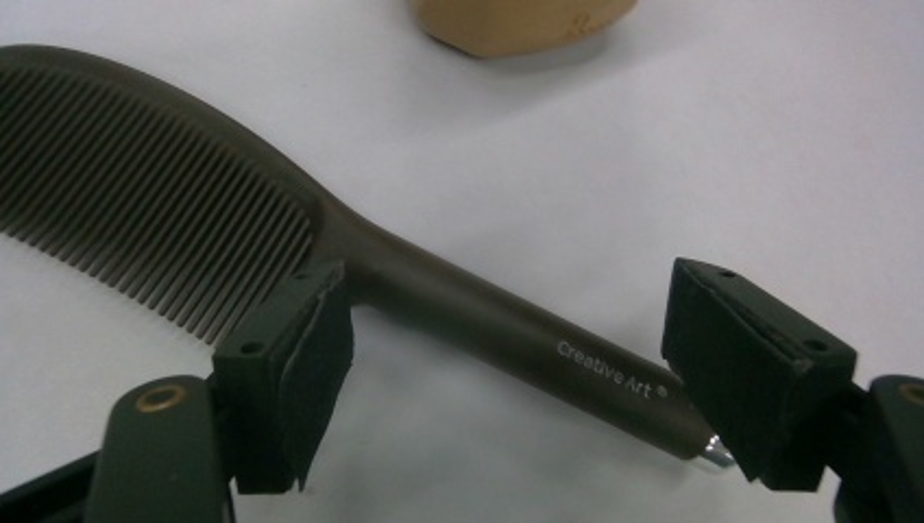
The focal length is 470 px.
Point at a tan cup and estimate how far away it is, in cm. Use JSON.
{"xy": [495, 27], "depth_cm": 13.8}
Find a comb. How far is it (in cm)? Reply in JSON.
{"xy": [149, 190], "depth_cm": 11.9}
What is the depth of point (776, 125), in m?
0.174
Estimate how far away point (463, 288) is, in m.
0.117
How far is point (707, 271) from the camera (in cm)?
8.9
